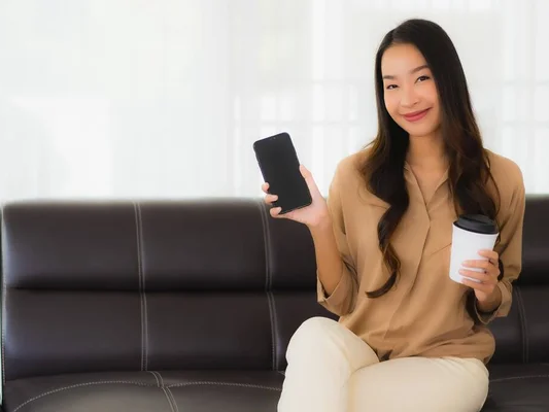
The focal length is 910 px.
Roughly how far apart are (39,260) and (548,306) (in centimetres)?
140

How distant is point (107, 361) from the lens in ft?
7.69

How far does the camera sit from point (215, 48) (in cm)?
295

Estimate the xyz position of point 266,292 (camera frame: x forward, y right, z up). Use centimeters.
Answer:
(253, -2, -24)

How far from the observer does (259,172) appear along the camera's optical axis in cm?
301

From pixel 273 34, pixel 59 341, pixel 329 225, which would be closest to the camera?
pixel 329 225

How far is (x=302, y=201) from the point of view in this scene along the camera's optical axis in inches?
73.8

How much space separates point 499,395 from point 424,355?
0.93ft

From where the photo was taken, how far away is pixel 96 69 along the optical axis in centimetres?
288

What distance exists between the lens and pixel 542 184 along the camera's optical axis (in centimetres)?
322

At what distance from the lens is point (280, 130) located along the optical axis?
118 inches

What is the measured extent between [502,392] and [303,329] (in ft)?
2.00

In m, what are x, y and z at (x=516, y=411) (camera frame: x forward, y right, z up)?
(2.01, 0.53, -0.45)

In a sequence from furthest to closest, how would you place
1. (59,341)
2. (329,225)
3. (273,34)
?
(273,34)
(59,341)
(329,225)

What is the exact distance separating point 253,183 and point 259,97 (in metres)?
0.28

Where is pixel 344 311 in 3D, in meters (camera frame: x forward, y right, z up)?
(2.10, 0.16, -0.24)

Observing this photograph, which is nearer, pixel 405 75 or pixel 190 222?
pixel 405 75

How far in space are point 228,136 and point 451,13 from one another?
2.82 feet

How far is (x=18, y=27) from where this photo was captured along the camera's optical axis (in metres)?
2.81

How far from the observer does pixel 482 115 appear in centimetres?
314

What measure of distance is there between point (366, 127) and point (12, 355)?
1393 mm

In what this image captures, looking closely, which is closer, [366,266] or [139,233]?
[366,266]

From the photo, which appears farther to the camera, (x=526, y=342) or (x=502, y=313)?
(x=526, y=342)
